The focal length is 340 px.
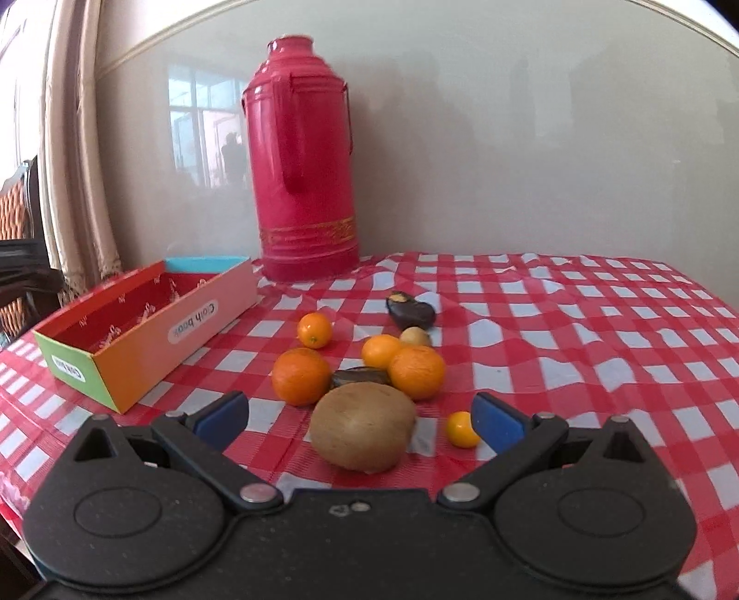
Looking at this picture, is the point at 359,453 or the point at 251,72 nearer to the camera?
the point at 359,453

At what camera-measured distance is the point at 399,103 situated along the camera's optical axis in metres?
0.478

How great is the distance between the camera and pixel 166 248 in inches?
26.60

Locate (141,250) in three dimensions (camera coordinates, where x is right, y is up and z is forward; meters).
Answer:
(-0.526, 0.151, 0.694)

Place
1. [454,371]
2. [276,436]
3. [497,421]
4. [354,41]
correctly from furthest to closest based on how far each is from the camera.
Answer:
[354,41], [454,371], [276,436], [497,421]

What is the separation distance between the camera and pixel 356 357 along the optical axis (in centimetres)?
29.1

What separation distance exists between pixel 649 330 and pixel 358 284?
0.360m

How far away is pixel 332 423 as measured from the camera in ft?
0.558

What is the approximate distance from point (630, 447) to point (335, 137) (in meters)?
0.457

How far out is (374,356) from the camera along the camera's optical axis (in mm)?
247

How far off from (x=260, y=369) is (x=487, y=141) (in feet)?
1.554

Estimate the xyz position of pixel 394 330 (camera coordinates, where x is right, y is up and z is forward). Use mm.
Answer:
(32, -16, 329)

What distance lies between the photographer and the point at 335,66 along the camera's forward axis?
468 mm

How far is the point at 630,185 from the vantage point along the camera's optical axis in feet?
1.428

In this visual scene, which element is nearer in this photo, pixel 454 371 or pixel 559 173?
pixel 454 371

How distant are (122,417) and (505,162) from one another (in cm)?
59.9

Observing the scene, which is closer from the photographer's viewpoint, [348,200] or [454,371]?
[454,371]

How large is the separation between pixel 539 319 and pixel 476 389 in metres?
0.138

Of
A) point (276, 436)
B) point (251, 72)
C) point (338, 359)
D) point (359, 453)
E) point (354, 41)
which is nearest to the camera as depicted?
point (359, 453)

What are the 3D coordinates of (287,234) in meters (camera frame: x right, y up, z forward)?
(-0.098, 0.105, 0.446)

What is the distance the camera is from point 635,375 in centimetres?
20.6

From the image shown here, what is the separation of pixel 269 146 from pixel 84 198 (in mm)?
565

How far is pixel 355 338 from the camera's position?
31.7cm
